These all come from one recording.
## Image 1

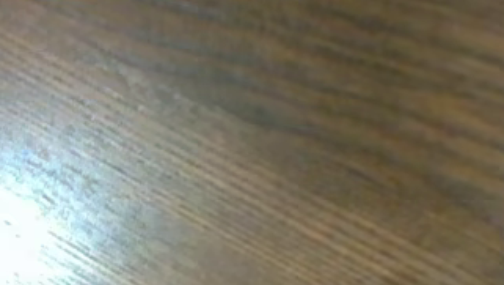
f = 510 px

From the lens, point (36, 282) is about 0.157 m away.
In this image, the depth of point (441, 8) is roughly 0.113 m.
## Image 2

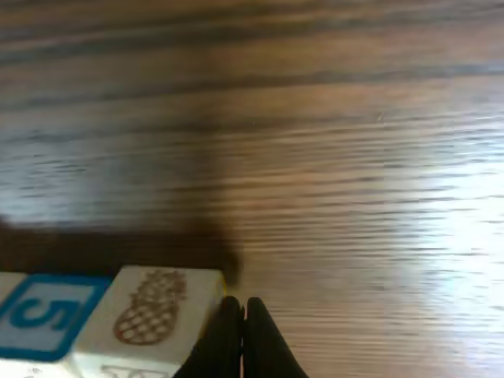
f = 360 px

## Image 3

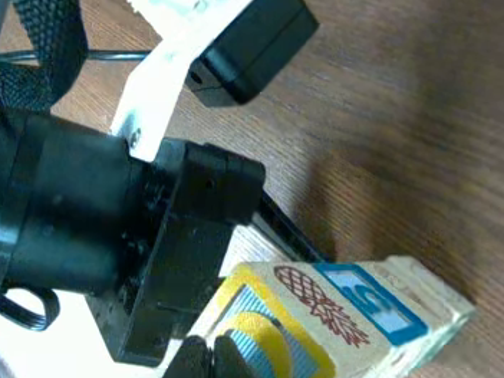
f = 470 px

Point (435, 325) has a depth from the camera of 0.144 m.
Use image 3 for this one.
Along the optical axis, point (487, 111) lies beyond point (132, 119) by 0.035 m.
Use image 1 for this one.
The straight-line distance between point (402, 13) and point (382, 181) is 0.039 m.
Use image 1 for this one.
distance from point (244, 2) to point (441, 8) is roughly 0.048 m
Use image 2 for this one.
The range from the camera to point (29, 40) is 0.076 m.
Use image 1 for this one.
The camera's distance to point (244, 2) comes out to 0.130 m.
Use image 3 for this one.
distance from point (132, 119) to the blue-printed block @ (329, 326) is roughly 0.095 m
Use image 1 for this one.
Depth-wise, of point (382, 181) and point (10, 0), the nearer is point (382, 181).
